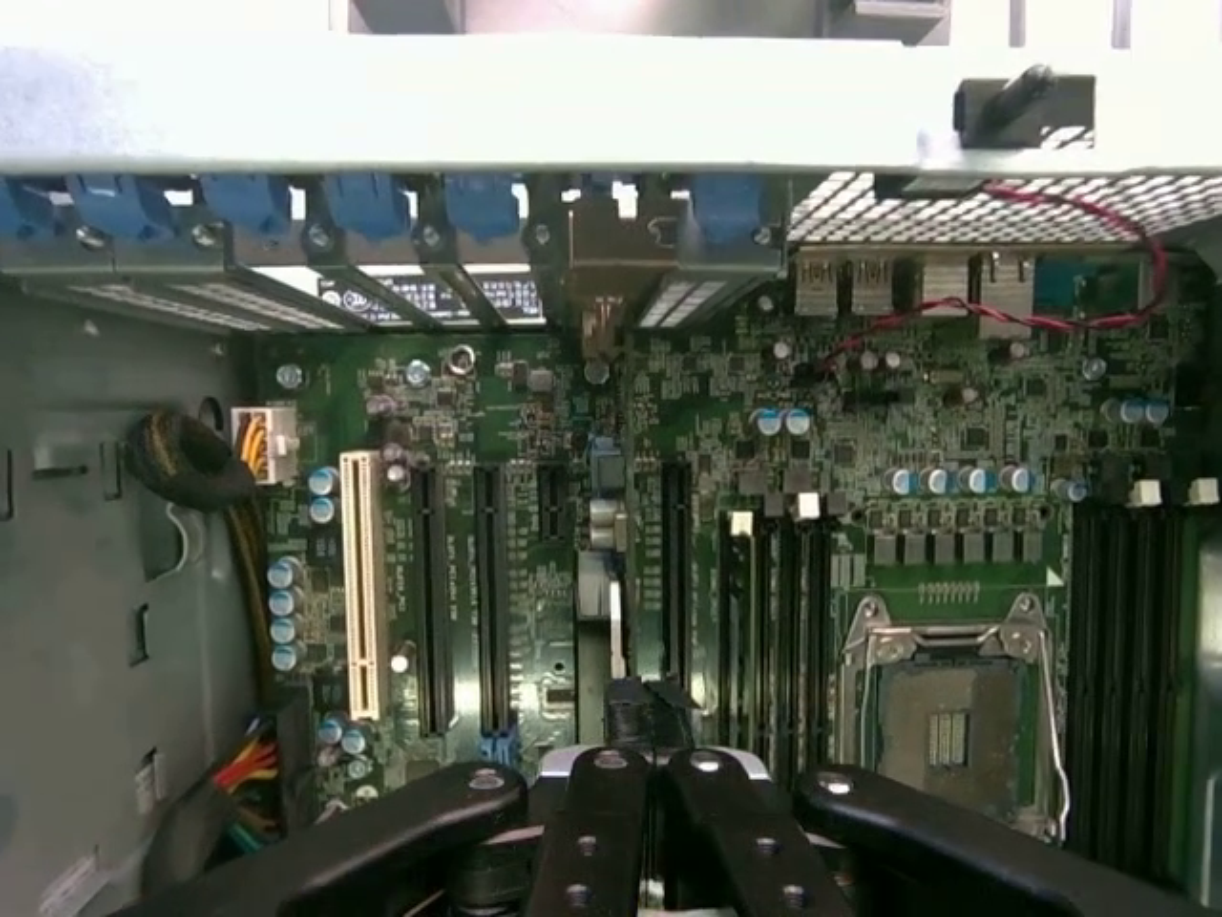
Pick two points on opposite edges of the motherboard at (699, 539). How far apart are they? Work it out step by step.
Physical size ≈ 27.5 cm
Edges: (268, 524), (1077, 553)
Size in the image = √((1077 - 268)² + (553 - 524)²) = 810 px
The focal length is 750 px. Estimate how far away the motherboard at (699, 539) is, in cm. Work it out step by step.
Distance from the camera = focal length × physical size / size in the image = 750 × 27.5 / 810 = 25.5 cm
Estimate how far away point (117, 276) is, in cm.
13.9
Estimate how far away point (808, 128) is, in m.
0.098
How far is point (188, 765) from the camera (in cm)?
21.0
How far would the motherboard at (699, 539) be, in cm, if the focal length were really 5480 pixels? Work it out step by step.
Distance from the camera = focal length × physical size / size in the image = 5480 × 27.5 / 810 = 186.0 cm
